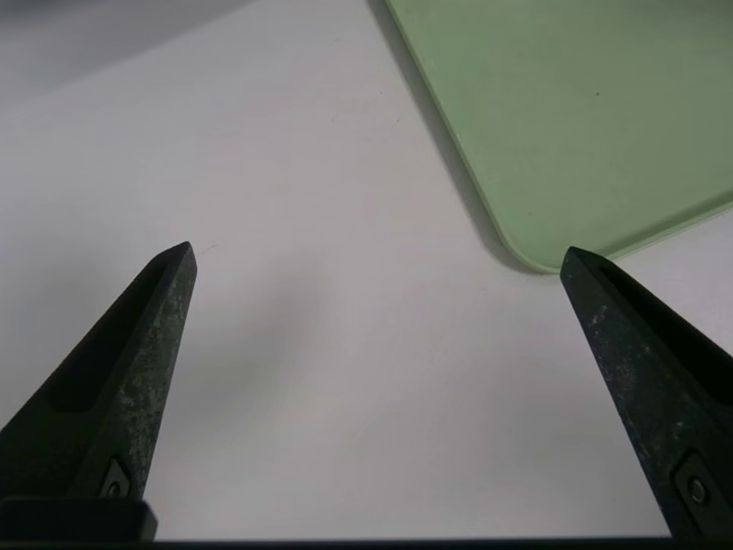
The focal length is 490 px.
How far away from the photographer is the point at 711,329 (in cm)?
26.8

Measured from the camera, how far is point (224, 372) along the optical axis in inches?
10.37

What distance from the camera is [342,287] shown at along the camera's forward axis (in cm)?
27.0

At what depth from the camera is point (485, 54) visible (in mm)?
286

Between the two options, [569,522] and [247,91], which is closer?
[569,522]

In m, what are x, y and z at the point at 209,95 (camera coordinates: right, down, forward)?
(-0.093, -0.106, 0.286)

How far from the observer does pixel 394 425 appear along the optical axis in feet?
0.853

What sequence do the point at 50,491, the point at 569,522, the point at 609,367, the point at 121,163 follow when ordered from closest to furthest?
the point at 50,491
the point at 609,367
the point at 569,522
the point at 121,163

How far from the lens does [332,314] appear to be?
0.268 meters

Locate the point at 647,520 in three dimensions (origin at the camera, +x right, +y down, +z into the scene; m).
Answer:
(0.142, 0.124, 0.254)

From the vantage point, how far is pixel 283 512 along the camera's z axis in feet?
0.832

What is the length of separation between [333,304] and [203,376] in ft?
0.266

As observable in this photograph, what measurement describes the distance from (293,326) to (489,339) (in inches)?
4.14

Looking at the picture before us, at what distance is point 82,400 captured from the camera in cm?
7.4

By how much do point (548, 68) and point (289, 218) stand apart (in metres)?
0.170

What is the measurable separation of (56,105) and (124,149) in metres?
0.053

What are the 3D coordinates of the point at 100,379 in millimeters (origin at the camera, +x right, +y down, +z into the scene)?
(-44, 17, 78)

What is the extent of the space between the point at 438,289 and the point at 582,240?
8.2cm

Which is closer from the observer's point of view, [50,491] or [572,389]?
[50,491]

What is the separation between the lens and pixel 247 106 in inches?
11.20

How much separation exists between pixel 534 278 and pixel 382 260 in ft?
0.269

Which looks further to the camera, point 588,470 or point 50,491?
point 588,470

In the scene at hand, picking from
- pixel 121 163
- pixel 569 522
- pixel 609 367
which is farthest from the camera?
pixel 121 163
